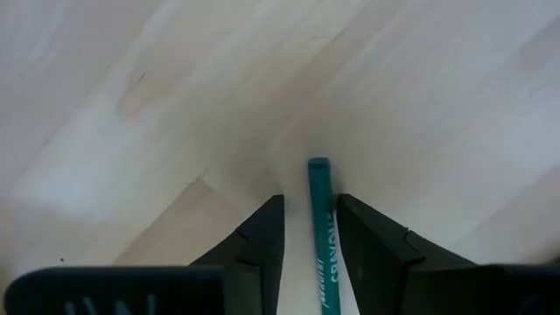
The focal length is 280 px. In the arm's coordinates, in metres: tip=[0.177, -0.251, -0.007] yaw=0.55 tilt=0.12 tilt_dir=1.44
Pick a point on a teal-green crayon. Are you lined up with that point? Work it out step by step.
Teal-green crayon: at (319, 229)
Spot straight below the gripper: (308, 210)
Offset right in the image ≈ 0.004 m
Offset up in the image ≈ -0.007 m
Image right, in the arm's axes = (cos(yaw), sin(yaw)) = (cos(0.55), sin(0.55)) = (0.853, 0.523)
Image up, in the arm's axes = (-sin(yaw), cos(yaw)) = (-0.523, 0.853)
Move = offset right * image right + offset up * image up = 0.004 * (0.853, 0.523) + (-0.007) * (-0.523, 0.853) = (0.007, -0.004) m
New position = tip + move = (0.177, -0.251) + (0.007, -0.004) = (0.184, -0.255) m
Length of the move = sqrt(0.007^2 + (-0.004)^2) = 0.008 m
Lined up (within 0.02 m)? 0.008 < 0.02, so yes
